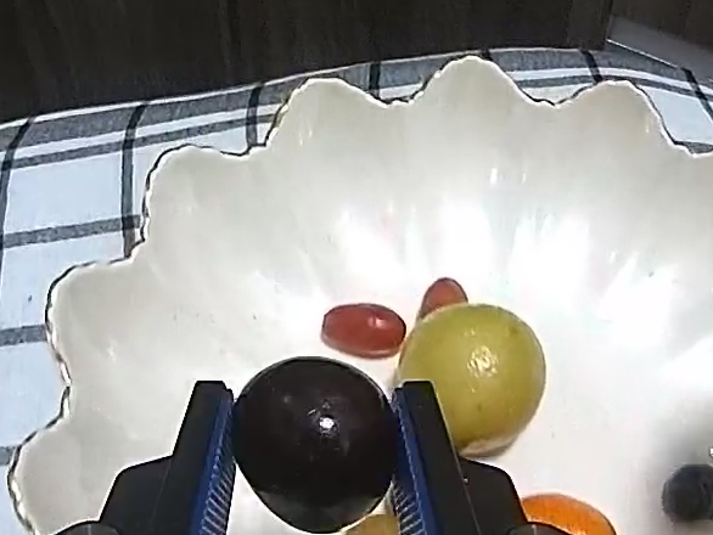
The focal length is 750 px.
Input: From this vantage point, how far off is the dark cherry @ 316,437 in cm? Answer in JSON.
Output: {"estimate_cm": 10.5}
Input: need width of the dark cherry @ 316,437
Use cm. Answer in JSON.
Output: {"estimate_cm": 2.7}
